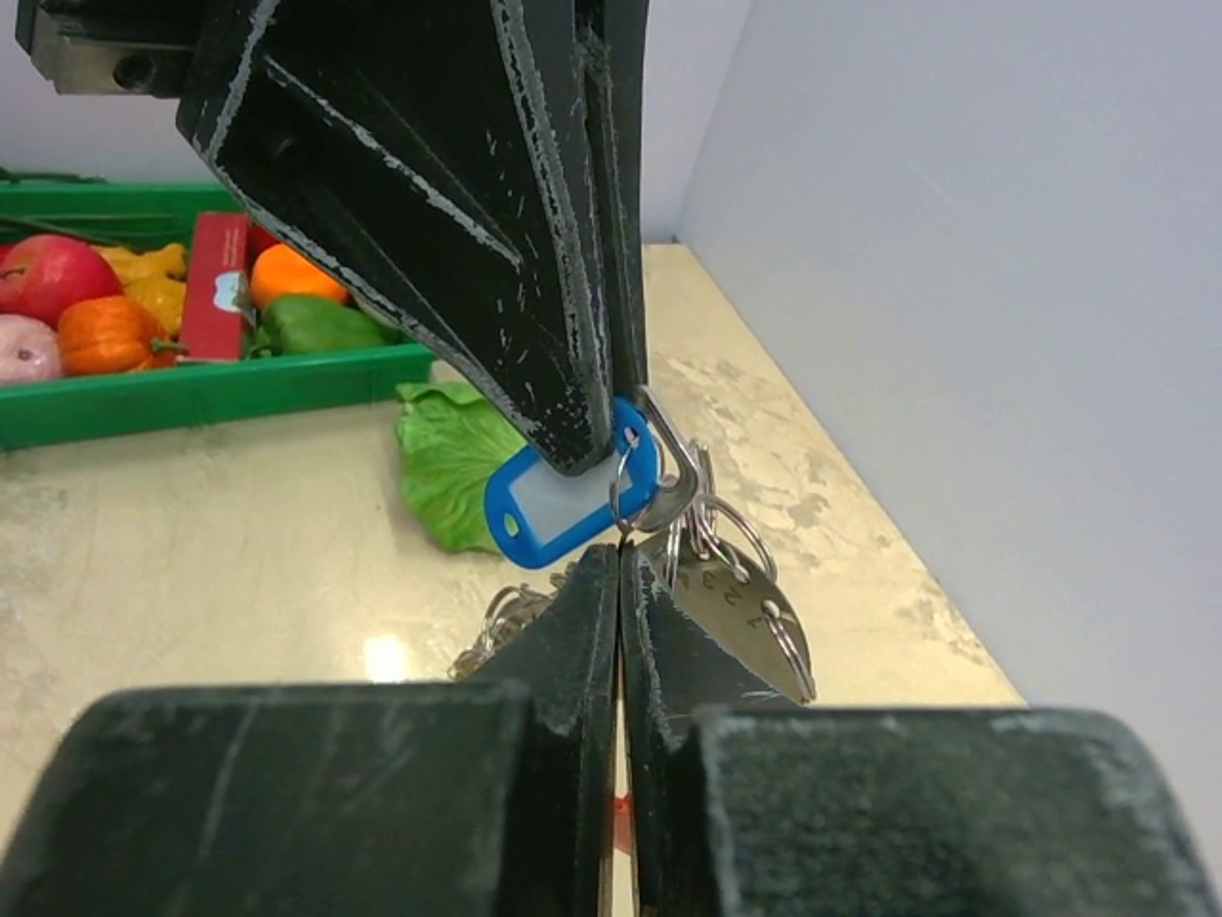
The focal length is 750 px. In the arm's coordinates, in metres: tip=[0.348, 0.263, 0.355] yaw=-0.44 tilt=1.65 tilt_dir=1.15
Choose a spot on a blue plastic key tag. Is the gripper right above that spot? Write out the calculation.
Blue plastic key tag: at (545, 514)
Spot straight below the gripper: (618, 560)
Gap right in the image ≈ -0.016 m
Gap up in the image ≈ 0.004 m
Image right, in the arm's axes = (cos(yaw), sin(yaw)) = (cos(-0.44), sin(-0.44)) = (0.905, -0.426)
Image up, in the arm's axes = (-sin(yaw), cos(yaw)) = (0.426, 0.905)
Move = gap right × image right + gap up × image up = -0.016 × (0.905, -0.426) + 0.004 × (0.426, 0.905) = (-0.013, 0.010) m
Goal = tip + move = (0.348, 0.263) + (-0.013, 0.010) = (0.335, 0.273) m
Length of the move = √((-0.013)² + 0.010²) = 0.016 m
Lined up (within 0.02 m)? 0.016 < 0.02, so yes
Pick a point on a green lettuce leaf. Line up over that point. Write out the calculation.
Green lettuce leaf: at (455, 438)
Spot straight below the gripper: (618, 560)
Gap right in the image ≈ -0.055 m
Gap up in the image ≈ 0.279 m
Image right, in the arm's axes = (cos(yaw), sin(yaw)) = (cos(-0.44), sin(-0.44)) = (0.905, -0.426)
Image up, in the arm's axes = (-sin(yaw), cos(yaw)) = (0.426, 0.905)
Move = gap right × image right + gap up × image up = -0.055 × (0.905, -0.426) + 0.279 × (0.426, 0.905) = (0.069, 0.276) m
Goal = tip + move = (0.348, 0.263) + (0.069, 0.276) = (0.417, 0.539) m
Length of the move = √(0.069² + 0.276²) = 0.284 m
Lined up before moving (within 0.02 m)? 0.284 ≥ 0.02, so no
